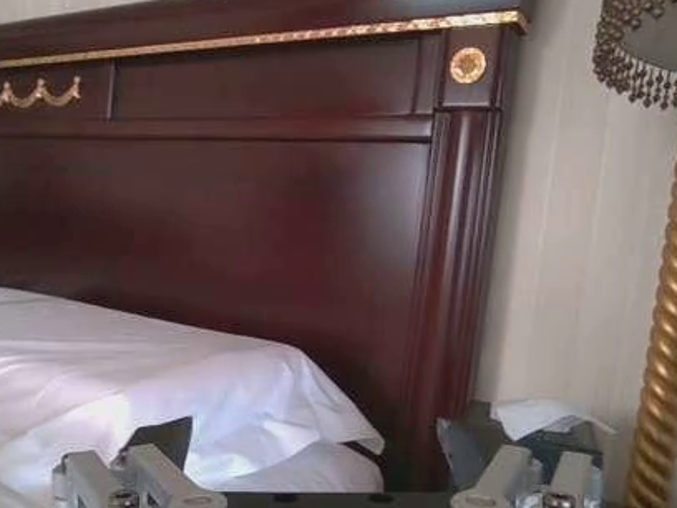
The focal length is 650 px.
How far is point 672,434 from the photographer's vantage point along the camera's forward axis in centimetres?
73.1

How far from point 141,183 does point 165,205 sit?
6.7 centimetres

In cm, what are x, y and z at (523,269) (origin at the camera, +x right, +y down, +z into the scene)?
(23.0, 2.1, 83.3)

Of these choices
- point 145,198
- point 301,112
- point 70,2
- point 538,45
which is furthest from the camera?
point 70,2

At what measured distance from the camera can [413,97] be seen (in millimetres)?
852

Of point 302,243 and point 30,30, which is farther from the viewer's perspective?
point 30,30

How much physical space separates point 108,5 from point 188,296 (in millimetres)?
584

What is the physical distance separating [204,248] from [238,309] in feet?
0.379

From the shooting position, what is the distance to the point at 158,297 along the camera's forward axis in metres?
1.067

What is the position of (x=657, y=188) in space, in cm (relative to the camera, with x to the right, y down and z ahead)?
(36.0, -7.3, 76.8)

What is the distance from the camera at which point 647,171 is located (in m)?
0.773

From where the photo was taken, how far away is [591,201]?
800mm

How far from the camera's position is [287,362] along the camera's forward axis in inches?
30.69

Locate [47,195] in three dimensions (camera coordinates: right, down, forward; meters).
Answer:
(-0.558, -0.113, 1.211)

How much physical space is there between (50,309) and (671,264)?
2.630 ft

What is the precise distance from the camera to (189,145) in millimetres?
1039

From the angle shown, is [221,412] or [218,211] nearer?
[221,412]

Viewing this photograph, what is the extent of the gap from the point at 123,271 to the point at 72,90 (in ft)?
1.163

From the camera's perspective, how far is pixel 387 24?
2.780 ft

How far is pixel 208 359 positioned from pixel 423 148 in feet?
1.260

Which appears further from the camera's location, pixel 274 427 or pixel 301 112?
pixel 301 112

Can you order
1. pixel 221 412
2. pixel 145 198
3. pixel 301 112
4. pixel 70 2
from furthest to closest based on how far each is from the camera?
pixel 70 2
pixel 145 198
pixel 301 112
pixel 221 412

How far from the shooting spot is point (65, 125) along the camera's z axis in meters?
1.179
